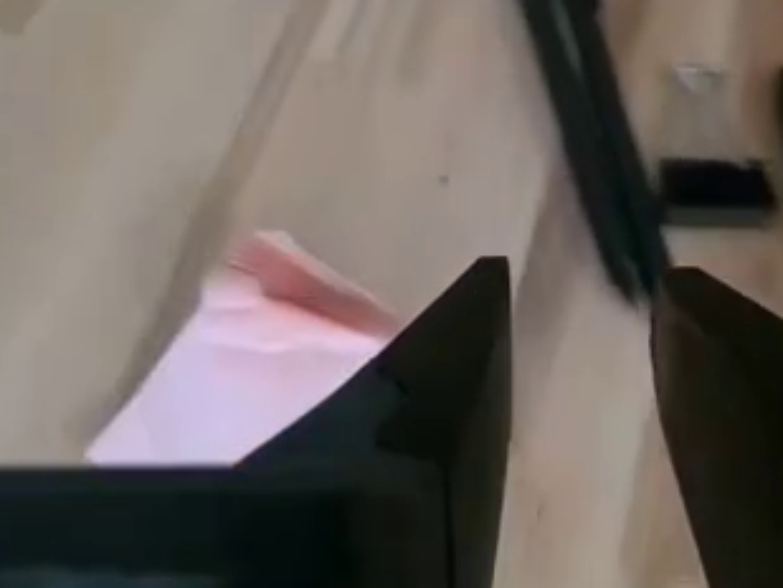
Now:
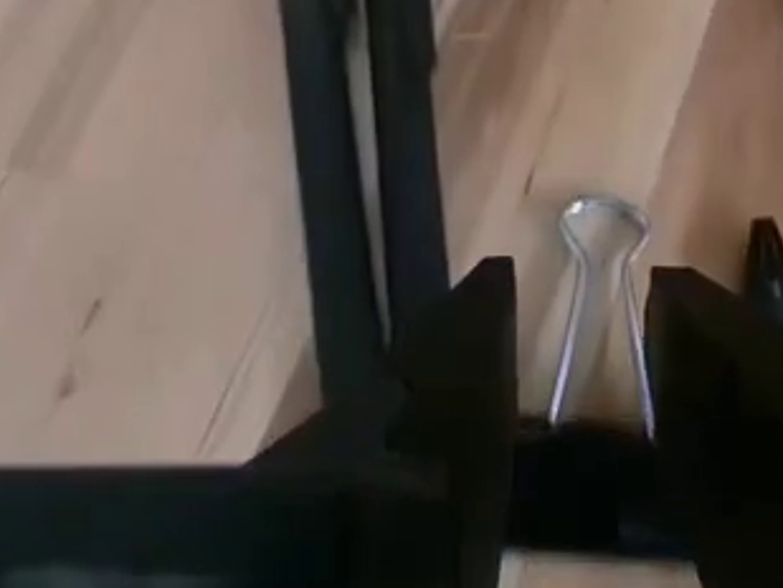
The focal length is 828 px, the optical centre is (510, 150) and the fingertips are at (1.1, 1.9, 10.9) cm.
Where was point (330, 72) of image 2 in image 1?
[546, 17]
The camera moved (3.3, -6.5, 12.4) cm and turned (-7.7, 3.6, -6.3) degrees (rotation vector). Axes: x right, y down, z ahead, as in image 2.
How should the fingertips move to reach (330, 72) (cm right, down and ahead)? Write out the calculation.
Same point in image 1: (546, 17)
Lens distortion: small
Without the rotation = (546, 17) rotated by (7.7, -3.6, 6.3) degrees = (515, -98)
Parallax in x = 515 - 330 = 185 px
Pixels from centre = 515 - 510 = 5 px
Depth = (focal length * move right - pixels from centre * move ahead) / parallax = (828 * 3.3 - 5 * 12.4) / 185 = (2732.4 - 62) / 185 = 2670.4 / 185 = 14.4 cm
Right of the camera = (x - centre x) * depth / focal length = (330 - 510) * 14.4 / 828 = -3.1 cm
Down from the camera = (y - centre y) * depth / focal length = (72 - 150) * 14.4 / 828 = -1.4 cm
Offset = (right, down, depth) - fingertips = (-3.1, -1.4, 14.4) - (1.1, 1.9, 10.9) = (-4.2, -3.3, 3.5) cm
If I closed now, would that point be between the fingertips? no
